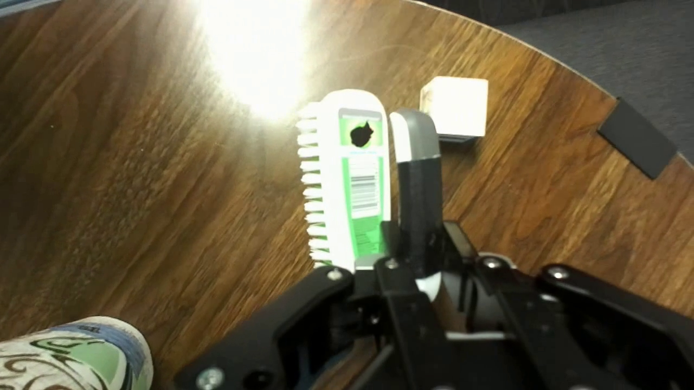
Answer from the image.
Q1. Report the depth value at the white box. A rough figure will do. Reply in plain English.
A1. The camera is 21 cm from the white box.

